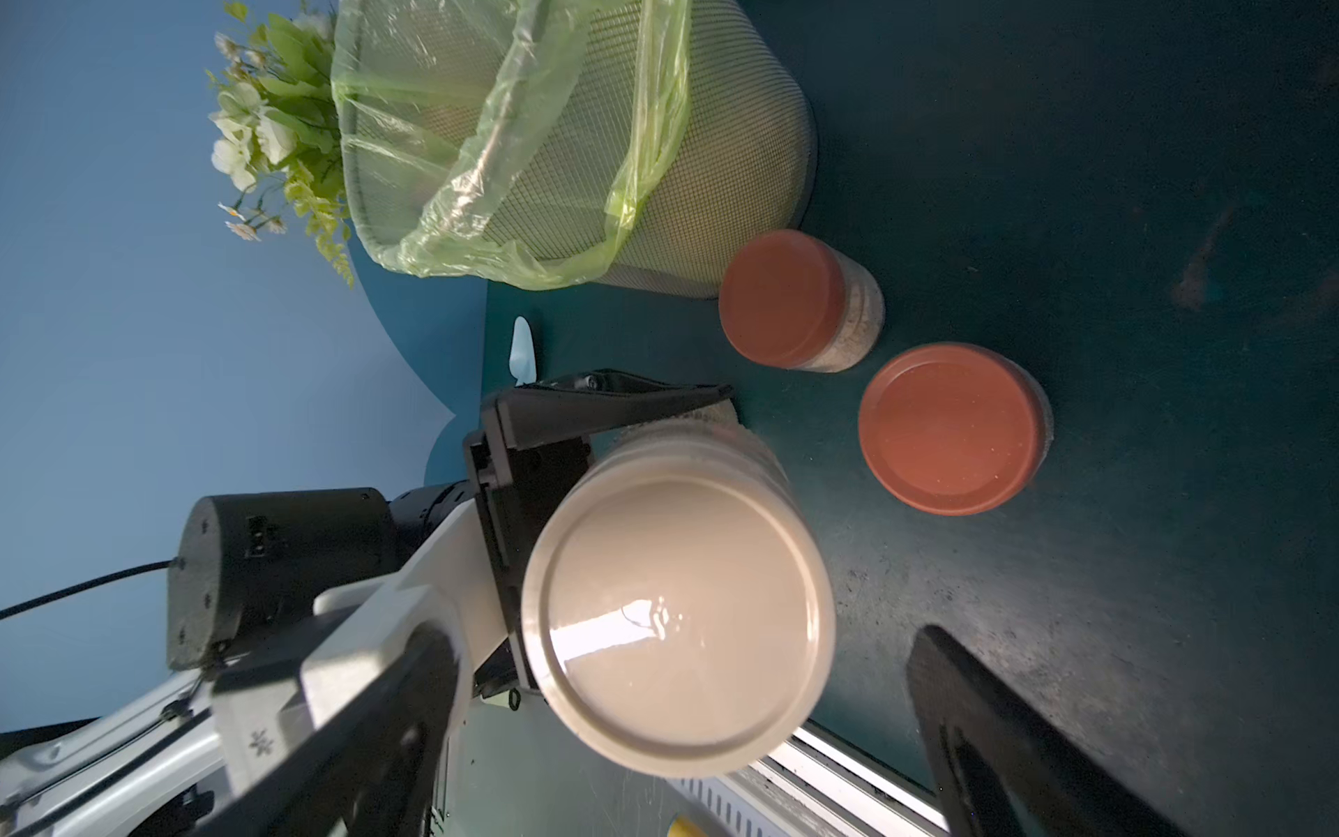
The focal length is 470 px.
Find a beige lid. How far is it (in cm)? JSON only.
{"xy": [676, 600], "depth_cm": 11.3}
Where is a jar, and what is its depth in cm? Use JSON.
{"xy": [802, 300], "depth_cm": 28.8}
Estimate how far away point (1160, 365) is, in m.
0.26
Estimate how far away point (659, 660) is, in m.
0.11
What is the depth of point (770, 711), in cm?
11.0
